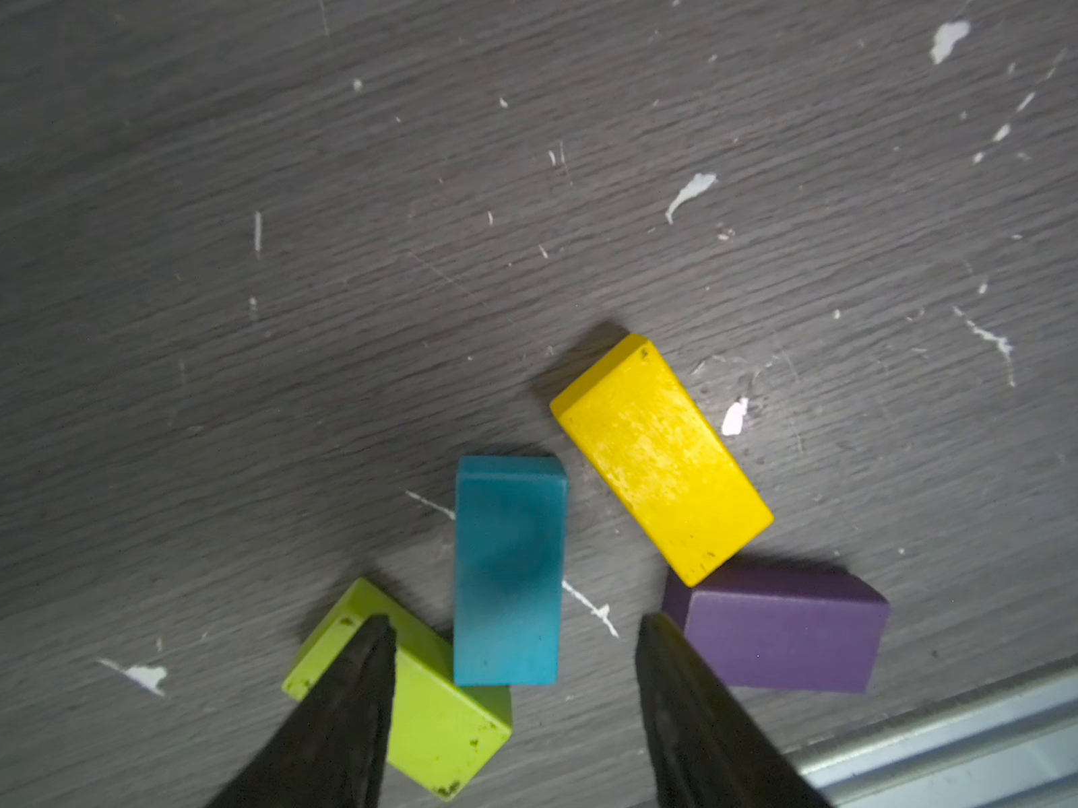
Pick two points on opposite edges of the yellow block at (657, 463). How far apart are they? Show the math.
Real span ≈ 2.9 cm
Opposite edges: (616, 495), (708, 424)
Span in pixels = √((708 − 616)² + (495 − 424)²) = 116 px
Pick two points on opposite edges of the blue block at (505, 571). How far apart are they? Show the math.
Real span ≈ 2.8 cm
Opposite edges: (455, 571), (562, 572)
Span in pixels = √((562 − 455)² + (572 − 571)²) = 107 px
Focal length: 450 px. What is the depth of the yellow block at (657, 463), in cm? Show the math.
Depth = focal length × real span ÷ span in pixels = 450 × 2.9 ÷ 116 = 11.2 cm
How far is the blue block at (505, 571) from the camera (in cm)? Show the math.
Depth = focal length × real span ÷ span in pixels = 450 × 2.8 ÷ 107 = 11.8 cm
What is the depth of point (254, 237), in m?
0.115
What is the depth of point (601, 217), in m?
0.119
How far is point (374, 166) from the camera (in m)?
0.114
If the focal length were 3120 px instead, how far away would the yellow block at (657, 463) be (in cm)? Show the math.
Depth = focal length × real span ÷ span in pixels = 3120 × 2.9 ÷ 116 = 78.0 cm
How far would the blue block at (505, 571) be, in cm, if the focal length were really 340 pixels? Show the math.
Depth = focal length × real span ÷ span in pixels = 340 × 2.8 ÷ 107 = 8.9 cm
